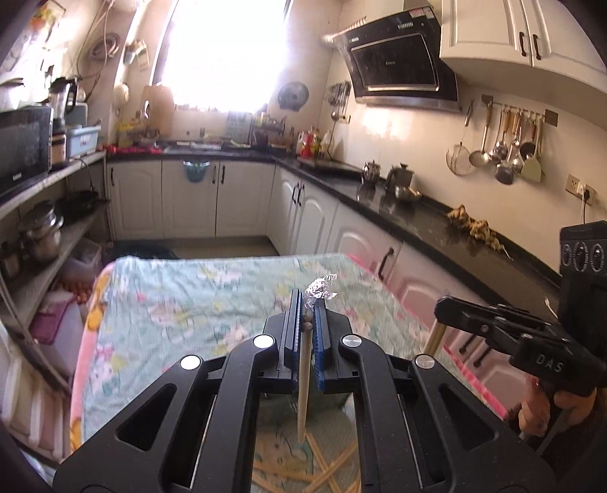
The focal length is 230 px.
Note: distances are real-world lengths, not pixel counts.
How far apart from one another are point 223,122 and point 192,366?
2.179 m

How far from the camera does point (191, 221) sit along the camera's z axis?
5.164ft

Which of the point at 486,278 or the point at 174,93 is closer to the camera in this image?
the point at 486,278

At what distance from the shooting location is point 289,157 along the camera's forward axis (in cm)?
165.7

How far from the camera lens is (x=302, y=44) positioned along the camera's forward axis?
1.681m

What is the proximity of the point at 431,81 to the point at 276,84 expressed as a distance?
1.444 metres

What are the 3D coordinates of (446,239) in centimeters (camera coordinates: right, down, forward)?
(47.0, -0.8, 66.6)

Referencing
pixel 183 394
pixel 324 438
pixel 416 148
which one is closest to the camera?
pixel 183 394

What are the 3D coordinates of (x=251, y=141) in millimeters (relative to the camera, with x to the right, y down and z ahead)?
(-463, -904, 1939)

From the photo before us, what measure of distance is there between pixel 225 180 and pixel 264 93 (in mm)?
1003

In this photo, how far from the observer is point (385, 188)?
121.4cm

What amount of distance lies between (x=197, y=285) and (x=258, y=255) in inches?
47.05

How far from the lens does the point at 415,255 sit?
0.658 m

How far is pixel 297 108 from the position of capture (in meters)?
1.976

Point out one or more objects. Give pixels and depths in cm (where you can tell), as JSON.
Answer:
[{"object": "table", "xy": [182, 303], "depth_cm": 45.4}, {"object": "black counter", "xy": [417, 212]}, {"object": "pale wooden chopstick", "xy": [302, 394]}]

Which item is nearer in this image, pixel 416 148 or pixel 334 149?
pixel 416 148

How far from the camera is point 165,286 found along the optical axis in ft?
1.594

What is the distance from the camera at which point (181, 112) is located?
5.296 ft
